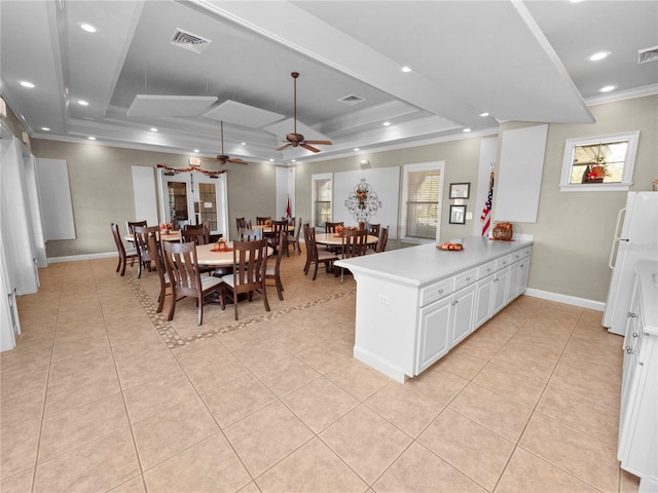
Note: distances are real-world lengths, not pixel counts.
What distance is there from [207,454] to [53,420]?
109cm

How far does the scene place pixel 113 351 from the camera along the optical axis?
264 cm

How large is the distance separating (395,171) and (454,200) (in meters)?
1.54

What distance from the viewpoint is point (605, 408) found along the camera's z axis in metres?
2.00

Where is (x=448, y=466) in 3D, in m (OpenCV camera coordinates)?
(0.65, 1.19, 1.56)

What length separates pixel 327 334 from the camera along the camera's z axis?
9.94ft

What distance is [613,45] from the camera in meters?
2.61

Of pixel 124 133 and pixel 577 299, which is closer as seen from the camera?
pixel 577 299

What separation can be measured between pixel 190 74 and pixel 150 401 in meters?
4.10

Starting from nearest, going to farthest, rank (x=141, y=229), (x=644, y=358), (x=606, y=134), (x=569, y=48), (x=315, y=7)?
(x=644, y=358)
(x=315, y=7)
(x=569, y=48)
(x=606, y=134)
(x=141, y=229)

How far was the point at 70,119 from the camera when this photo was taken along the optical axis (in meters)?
5.43

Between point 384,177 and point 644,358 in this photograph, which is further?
point 384,177

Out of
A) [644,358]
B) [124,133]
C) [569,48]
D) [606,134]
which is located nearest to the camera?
[644,358]

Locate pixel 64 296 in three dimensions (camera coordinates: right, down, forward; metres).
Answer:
(-3.72, 0.70, 4.05)

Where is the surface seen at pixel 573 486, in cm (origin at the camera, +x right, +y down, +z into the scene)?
(124, 121, 146)

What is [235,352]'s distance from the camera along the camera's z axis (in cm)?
264

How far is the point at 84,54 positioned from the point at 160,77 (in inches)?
54.6

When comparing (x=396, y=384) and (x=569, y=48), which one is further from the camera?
(x=569, y=48)

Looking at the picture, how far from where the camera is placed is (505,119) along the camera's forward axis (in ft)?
13.1

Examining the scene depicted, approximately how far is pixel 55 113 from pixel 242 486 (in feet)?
18.9

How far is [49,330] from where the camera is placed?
304cm

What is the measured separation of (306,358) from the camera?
8.41 ft

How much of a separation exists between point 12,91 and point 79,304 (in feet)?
8.99
